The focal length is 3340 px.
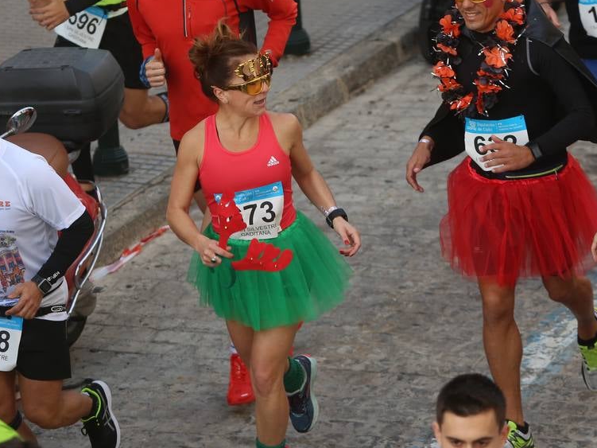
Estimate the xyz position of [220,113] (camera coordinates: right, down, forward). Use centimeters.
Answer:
(-29, -41, 1236)

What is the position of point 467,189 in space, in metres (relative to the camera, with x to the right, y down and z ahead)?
(0.67, -0.14, 13.25)

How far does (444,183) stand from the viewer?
18.6m

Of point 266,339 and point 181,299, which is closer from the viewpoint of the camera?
point 266,339

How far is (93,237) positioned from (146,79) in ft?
3.01

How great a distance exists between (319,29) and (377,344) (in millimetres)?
8181

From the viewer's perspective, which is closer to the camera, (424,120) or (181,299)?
(181,299)

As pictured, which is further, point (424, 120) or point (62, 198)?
point (424, 120)

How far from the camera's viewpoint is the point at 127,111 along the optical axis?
665 inches

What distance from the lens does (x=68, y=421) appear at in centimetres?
1256

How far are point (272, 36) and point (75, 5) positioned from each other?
217cm

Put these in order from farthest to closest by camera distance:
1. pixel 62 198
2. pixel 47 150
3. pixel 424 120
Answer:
pixel 424 120
pixel 47 150
pixel 62 198

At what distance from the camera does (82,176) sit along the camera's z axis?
16993 mm

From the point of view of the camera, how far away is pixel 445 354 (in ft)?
48.7

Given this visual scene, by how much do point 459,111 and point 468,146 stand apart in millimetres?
235

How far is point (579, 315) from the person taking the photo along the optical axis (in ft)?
44.9

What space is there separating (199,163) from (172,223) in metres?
0.26

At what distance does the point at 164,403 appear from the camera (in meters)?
14.4

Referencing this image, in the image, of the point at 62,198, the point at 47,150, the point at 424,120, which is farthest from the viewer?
the point at 424,120

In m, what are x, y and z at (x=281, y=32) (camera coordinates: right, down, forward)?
(-0.07, -0.85, 14.77)

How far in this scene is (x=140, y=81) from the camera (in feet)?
54.9

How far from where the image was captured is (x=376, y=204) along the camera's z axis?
1815 cm

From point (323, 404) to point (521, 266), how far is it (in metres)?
1.41
